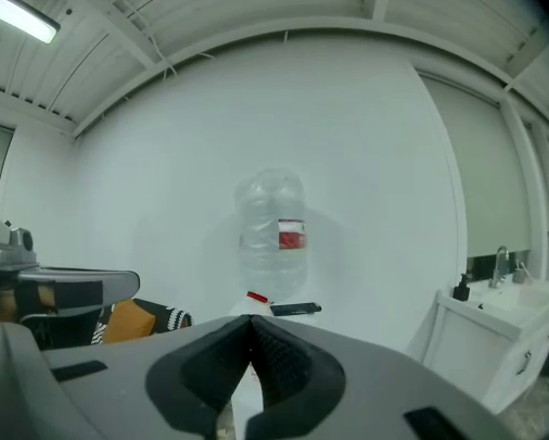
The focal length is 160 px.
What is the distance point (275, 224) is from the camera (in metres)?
0.52

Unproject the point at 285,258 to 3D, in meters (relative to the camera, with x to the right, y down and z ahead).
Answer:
(0.037, 0.120, 0.511)

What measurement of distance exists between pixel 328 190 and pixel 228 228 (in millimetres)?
541

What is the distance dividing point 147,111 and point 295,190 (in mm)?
1640

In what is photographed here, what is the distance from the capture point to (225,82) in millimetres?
997

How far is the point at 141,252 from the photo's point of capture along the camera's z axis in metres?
0.93

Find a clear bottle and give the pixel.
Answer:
(277, 238)

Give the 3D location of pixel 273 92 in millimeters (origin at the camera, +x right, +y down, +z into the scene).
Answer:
(13, -806, 913)

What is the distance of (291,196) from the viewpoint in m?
0.56

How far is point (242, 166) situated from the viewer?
87.5cm

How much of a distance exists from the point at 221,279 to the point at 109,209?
50.89 inches

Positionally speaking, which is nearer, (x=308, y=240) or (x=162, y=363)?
(x=162, y=363)

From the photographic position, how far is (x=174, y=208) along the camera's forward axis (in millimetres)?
920

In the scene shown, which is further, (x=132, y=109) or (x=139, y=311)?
(x=132, y=109)

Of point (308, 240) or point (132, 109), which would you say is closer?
point (308, 240)

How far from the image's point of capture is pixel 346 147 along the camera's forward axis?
2.623 feet

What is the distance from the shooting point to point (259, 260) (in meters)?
0.52

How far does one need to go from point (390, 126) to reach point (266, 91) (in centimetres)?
76.4
